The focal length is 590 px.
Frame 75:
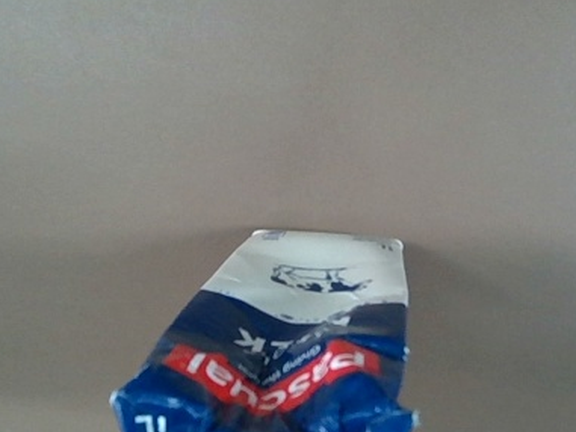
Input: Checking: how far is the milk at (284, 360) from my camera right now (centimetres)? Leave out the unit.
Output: 14.2
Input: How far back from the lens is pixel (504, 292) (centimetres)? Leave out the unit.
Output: 31.0
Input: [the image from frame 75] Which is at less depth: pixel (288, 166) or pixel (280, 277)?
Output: pixel (280, 277)
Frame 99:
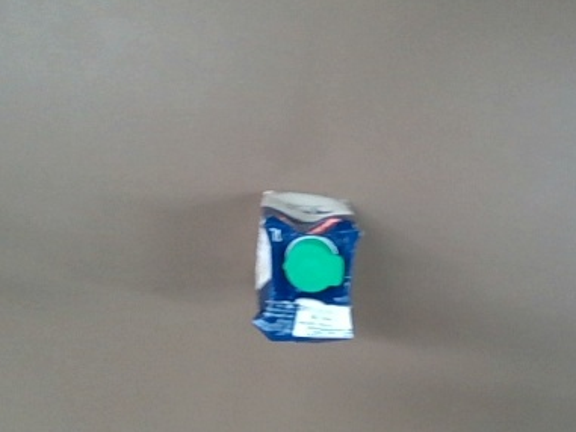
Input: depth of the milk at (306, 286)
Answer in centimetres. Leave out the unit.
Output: 34.8
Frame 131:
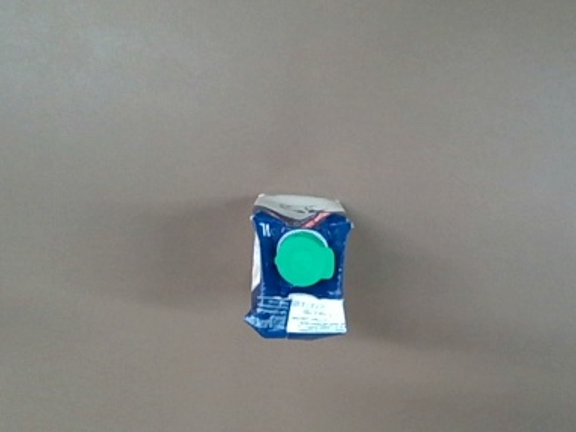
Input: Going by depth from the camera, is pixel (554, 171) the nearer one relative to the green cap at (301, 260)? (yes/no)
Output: No
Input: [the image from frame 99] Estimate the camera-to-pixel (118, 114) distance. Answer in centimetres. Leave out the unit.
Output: 54.3
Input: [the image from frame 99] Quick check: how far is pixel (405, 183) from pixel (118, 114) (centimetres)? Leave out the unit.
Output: 26.8
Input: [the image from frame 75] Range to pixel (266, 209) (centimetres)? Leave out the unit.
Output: 31.1
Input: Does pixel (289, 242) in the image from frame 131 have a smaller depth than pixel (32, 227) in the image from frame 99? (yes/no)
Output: Yes
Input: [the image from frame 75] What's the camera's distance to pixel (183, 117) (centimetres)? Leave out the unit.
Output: 30.7
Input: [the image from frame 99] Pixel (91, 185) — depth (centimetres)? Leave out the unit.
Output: 55.1
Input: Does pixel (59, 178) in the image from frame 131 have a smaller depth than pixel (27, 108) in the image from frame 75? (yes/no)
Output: No
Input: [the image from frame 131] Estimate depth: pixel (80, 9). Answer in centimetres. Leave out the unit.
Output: 53.4
